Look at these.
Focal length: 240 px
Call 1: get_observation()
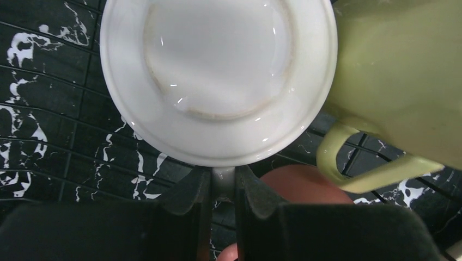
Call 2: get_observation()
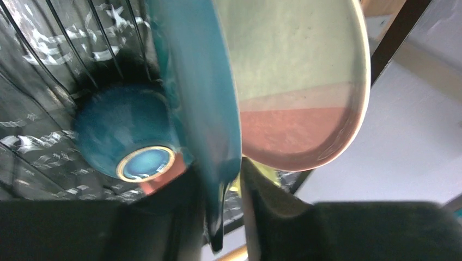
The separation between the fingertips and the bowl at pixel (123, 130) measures 123 mm.
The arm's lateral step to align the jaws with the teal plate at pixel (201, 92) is 10 mm left.
